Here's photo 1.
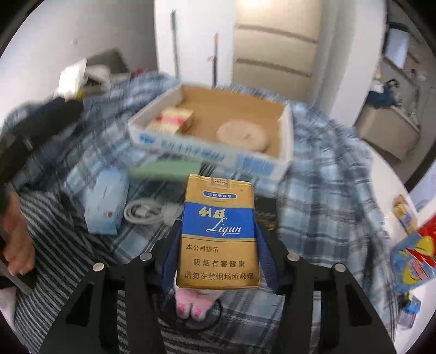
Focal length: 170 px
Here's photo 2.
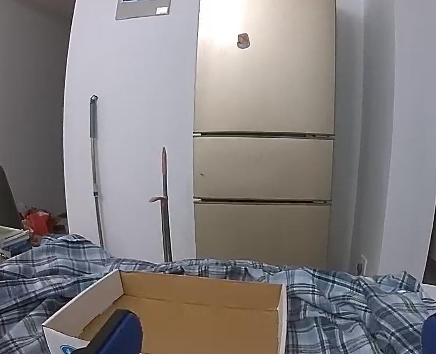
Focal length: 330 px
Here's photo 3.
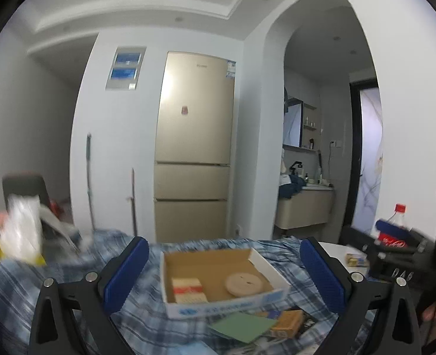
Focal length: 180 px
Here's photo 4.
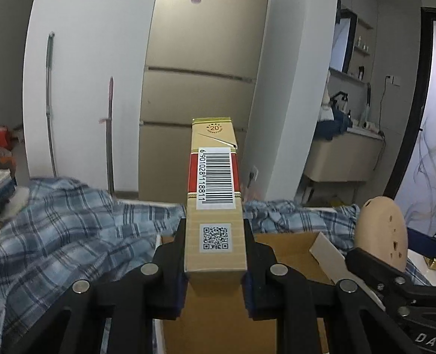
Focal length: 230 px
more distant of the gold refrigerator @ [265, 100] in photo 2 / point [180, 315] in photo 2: the gold refrigerator @ [265, 100] in photo 2
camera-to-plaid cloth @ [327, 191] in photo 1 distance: 0.204 metres
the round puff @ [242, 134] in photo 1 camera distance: 0.253 metres
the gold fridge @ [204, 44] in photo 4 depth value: 0.884 metres
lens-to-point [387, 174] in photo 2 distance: 1.251 metres
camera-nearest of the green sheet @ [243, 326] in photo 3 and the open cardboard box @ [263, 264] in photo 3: the green sheet
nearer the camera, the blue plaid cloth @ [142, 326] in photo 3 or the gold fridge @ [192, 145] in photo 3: the blue plaid cloth
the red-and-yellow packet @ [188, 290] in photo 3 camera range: 0.289 metres
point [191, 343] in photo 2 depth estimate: 0.338 metres
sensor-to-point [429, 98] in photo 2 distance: 1.152 metres
